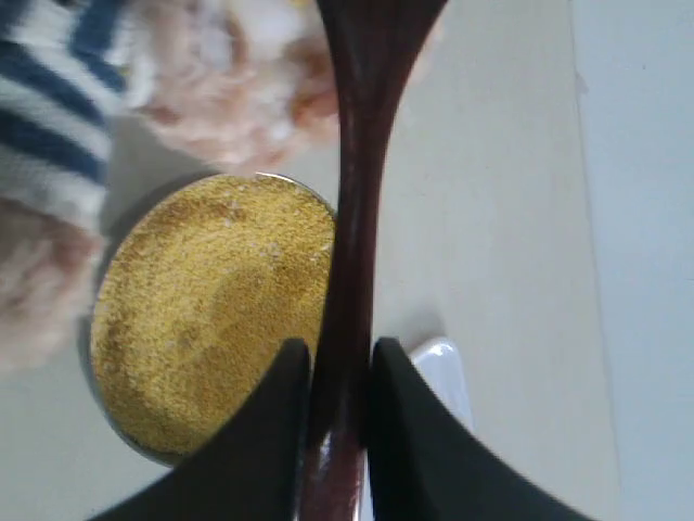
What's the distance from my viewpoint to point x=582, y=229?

Roughly 61.0cm.

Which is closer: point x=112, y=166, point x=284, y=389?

Point x=284, y=389 is closer to the camera.

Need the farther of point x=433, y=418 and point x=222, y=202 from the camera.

Point x=222, y=202 is further.

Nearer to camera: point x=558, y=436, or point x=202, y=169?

Should be point x=202, y=169.

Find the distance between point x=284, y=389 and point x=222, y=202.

Best guess: 18.0cm.

